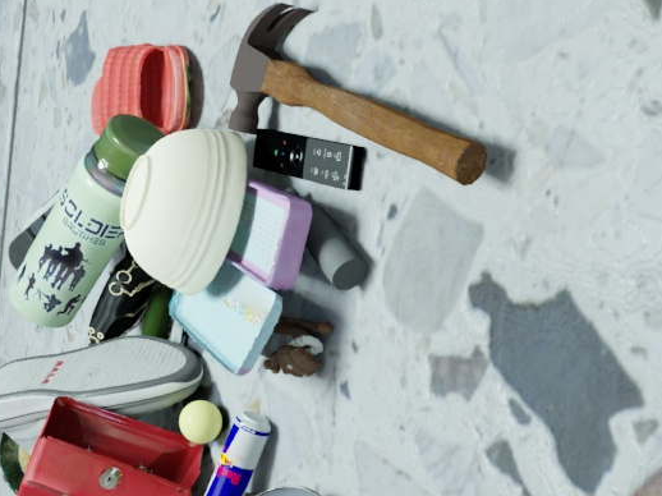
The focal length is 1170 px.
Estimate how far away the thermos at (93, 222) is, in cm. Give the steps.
Edge pixels: (149, 121), (21, 314)
Physical size across the view ~ 22.7 cm
Size in pixels = sqrt((149 - 21)**2 + (314 - 121)**2) = 232 px
Depth = focal length * physical size / size in pixels = 1170 * 22.7 / 232 = 114.5 cm
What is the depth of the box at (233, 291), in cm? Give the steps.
Edge pixels: (301, 198), (203, 351)
Physical size across the view ~ 15.4 cm
Size in pixels = sqrt((301 - 203)**2 + (351 - 198)**2) = 182 px
Depth = focal length * physical size / size in pixels = 1170 * 15.4 / 182 = 99.0 cm
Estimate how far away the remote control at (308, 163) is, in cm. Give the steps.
Edge pixels: (250, 148), (363, 170)
Physical size across the view ~ 9.4 cm
Size in pixels = sqrt((363 - 250)**2 + (170 - 148)**2) = 115 px
Depth = focal length * physical size / size in pixels = 1170 * 9.4 / 115 = 95.6 cm
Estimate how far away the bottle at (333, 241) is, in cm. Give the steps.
Edge pixels: (310, 204), (366, 277)
Physical size across the view ~ 7.3 cm
Size in pixels = sqrt((366 - 310)**2 + (277 - 204)**2) = 92 px
Depth = focal length * physical size / size in pixels = 1170 * 7.3 / 92 = 92.8 cm
